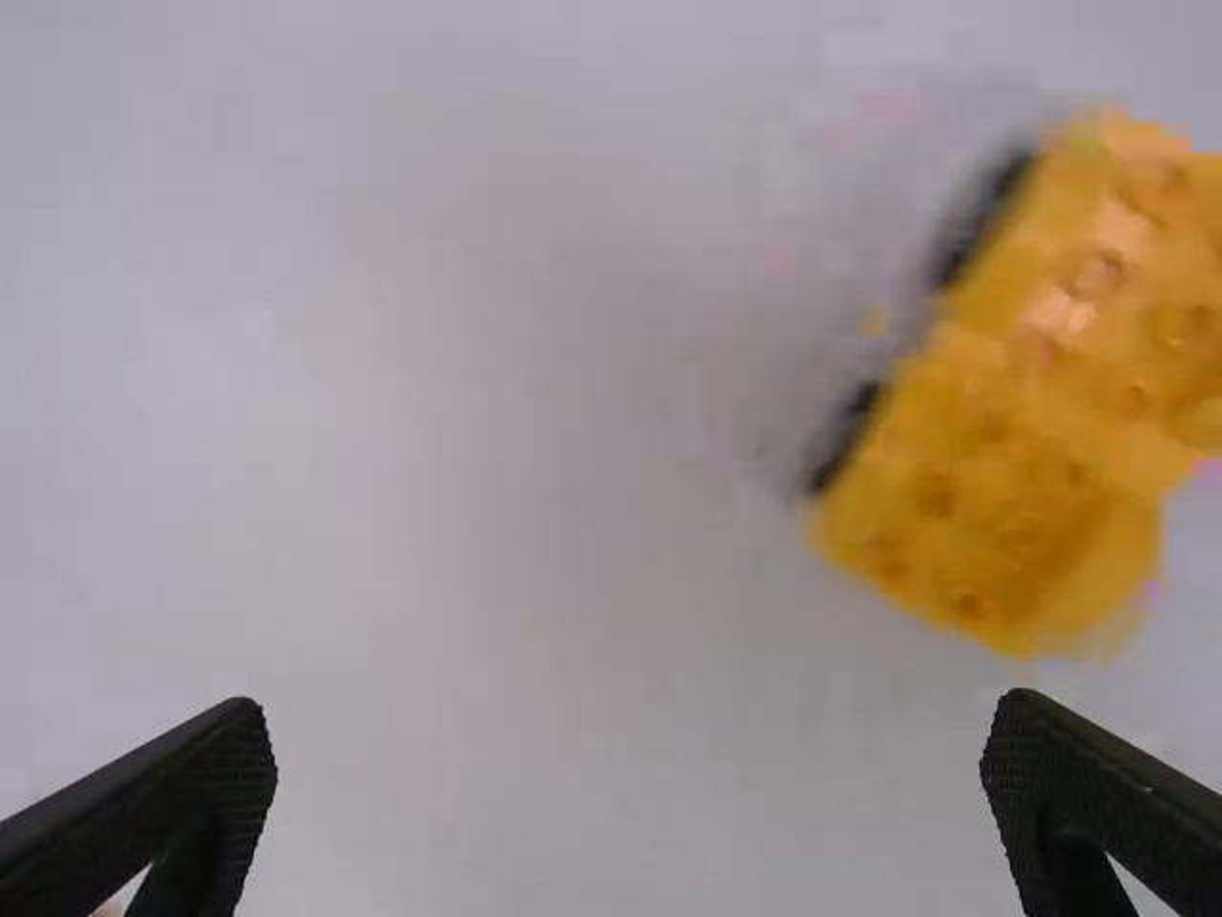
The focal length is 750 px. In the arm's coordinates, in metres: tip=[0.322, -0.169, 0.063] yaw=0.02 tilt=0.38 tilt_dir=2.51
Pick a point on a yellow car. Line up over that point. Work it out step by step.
Yellow car: pixel (1041, 402)
Going straight down, the gripper lands at: (747, 525)
Offset right in the picture ~ 0.056 m
Offset up in the picture ~ 0.036 m
Picture right, in the arm's axes = (cos(yaw), sin(yaw)) = (cos(0.02), sin(0.02)) = (1.000, 0.020)
Picture up, in the arm's axes = (-sin(yaw), cos(yaw)) = (-0.020, 1.000)
Move = offset right * picture right + offset up * picture up = 0.056 * (1.000, 0.020) + 0.036 * (-0.020, 1.000) = (0.055, 0.037) m
Target = tip + move = (0.322, -0.169) + (0.055, 0.037) = (0.377, -0.132) m
Distance to move = sqrt(0.055**2 + 0.037**2) = 0.066 m
Lined up already (within 0.02 m)? 0.066 >= 0.02, so no
